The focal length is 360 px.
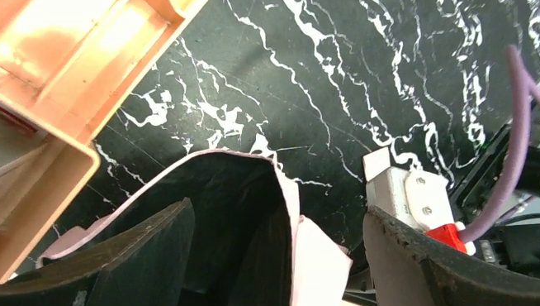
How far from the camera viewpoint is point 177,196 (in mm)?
171

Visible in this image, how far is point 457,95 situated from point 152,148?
1.095ft

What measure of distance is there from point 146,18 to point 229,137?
98 mm

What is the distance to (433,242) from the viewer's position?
3.69 inches

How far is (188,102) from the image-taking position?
0.249 metres

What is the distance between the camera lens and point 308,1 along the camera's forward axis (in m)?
0.276

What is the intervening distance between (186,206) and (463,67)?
371mm

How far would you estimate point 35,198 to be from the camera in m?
0.186

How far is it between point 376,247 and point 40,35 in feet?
0.647

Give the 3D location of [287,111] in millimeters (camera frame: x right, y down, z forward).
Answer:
(15, -34, 290)

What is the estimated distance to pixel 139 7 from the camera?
21.0cm

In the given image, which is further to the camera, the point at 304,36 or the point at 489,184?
the point at 489,184

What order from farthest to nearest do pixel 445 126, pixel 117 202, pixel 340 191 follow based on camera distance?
pixel 445 126
pixel 340 191
pixel 117 202

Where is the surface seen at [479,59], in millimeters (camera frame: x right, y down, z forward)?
(239, -106, 399)

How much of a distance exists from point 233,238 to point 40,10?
0.156 m

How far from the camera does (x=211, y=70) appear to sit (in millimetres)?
252

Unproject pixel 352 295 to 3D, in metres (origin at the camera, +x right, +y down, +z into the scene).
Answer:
(0.073, 0.127, 0.312)

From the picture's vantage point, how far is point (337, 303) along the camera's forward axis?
0.266 m

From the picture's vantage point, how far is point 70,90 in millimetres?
203

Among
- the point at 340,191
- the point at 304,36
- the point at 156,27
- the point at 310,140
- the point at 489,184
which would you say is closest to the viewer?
the point at 156,27

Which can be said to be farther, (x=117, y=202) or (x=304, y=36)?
(x=304, y=36)

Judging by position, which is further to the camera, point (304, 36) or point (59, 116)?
point (304, 36)

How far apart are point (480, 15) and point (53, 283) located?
0.450 meters
